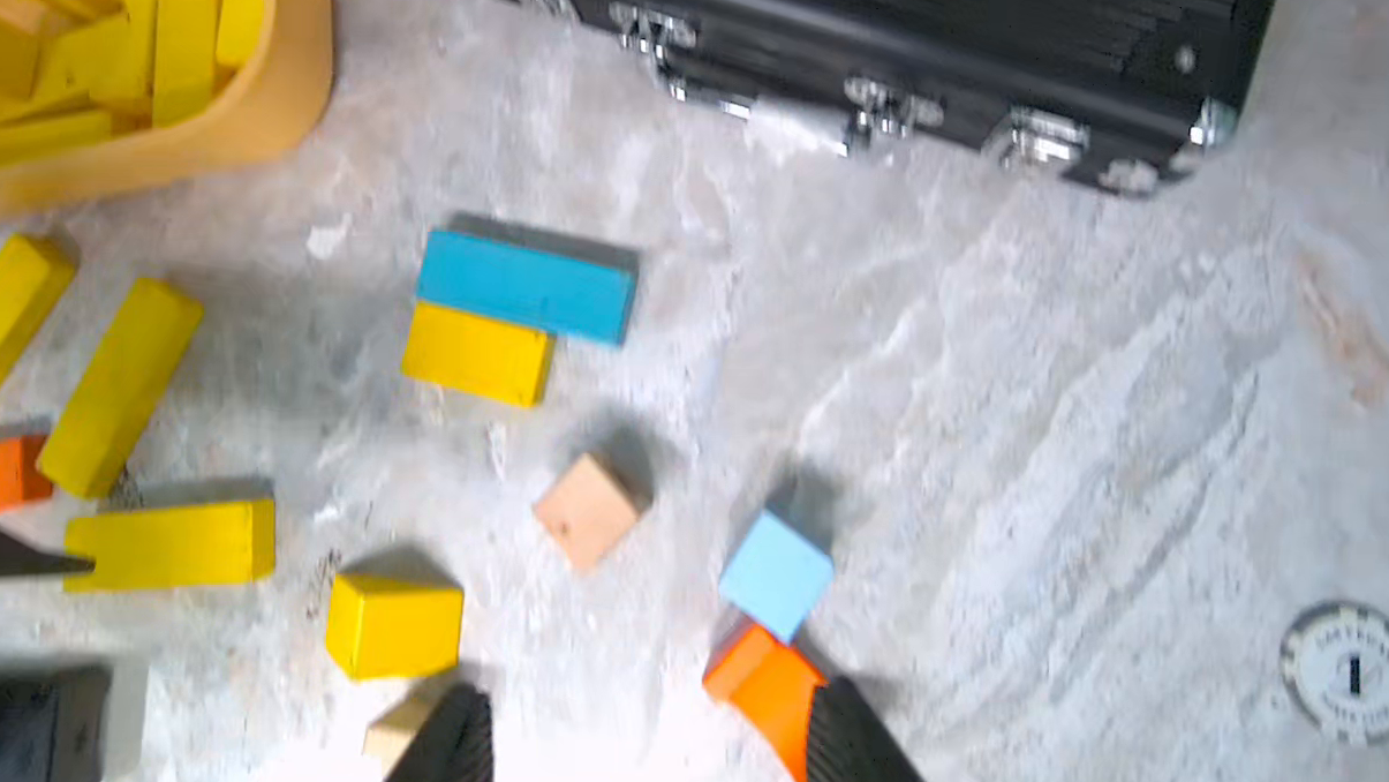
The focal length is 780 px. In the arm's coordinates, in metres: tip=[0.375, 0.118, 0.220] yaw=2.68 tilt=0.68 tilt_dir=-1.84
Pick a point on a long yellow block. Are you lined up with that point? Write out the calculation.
Long yellow block: at (146, 337)
Going straight down, the gripper lands at: (714, 536)
Offset right in the image ≈ -0.248 m
Offset up in the image ≈ 0.074 m
Image right, in the arm's axes = (cos(yaw), sin(yaw)) = (cos(2.68), sin(2.68)) = (-0.895, 0.445)
Image up, in the arm's axes = (-sin(yaw), cos(yaw)) = (-0.445, -0.895)
Move = offset right × image right + offset up × image up = -0.248 × (-0.895, 0.445) + 0.074 × (-0.445, -0.895) = (0.189, -0.177) m
New position = tip + move = (0.375, 0.118) + (0.189, -0.177) = (0.564, -0.059) m
Distance to move = √(0.189² + (-0.177)²) = 0.259 m
Lined up (within 0.02 m)? 0.259 ≥ 0.02, so no
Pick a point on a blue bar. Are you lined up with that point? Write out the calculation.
Blue bar: at (515, 284)
Going straight down, the gripper lands at: (714, 536)
Offset right in the image ≈ -0.080 m
Offset up in the image ≈ 0.093 m
Image right, in the arm's axes = (cos(yaw), sin(yaw)) = (cos(2.68), sin(2.68)) = (-0.895, 0.445)
Image up, in the arm's axes = (-sin(yaw), cos(yaw)) = (-0.445, -0.895)
Move = offset right × image right + offset up × image up = -0.080 × (-0.895, 0.445) + 0.093 × (-0.445, -0.895) = (0.030, -0.119) m
New position = tip + move = (0.375, 0.118) + (0.030, -0.119) = (0.405, -0.001) m
Distance to move = √(0.030² + (-0.119)²) = 0.123 m
Lined up (within 0.02 m)? 0.123 ≥ 0.02, so no
